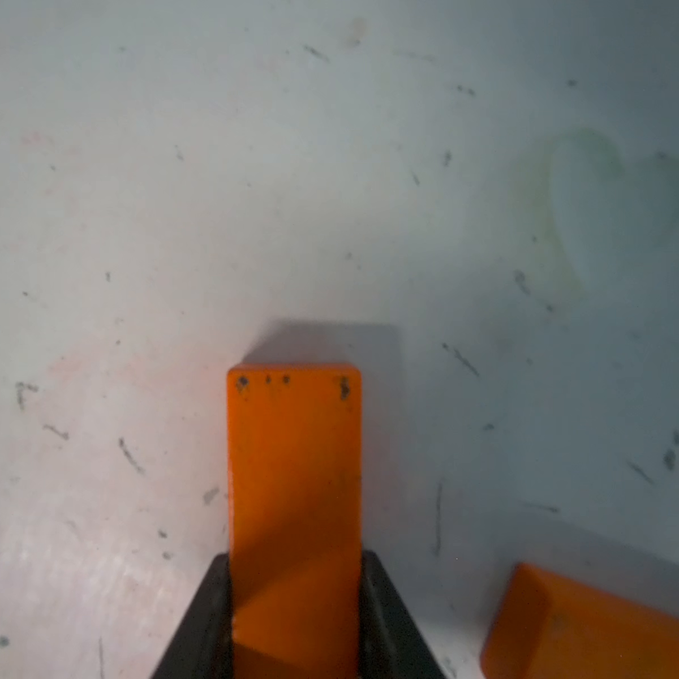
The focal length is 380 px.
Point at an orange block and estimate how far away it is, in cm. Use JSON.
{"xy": [290, 642], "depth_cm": 7.6}
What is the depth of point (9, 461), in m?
0.099
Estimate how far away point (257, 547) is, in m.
0.074
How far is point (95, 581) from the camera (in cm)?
10.0
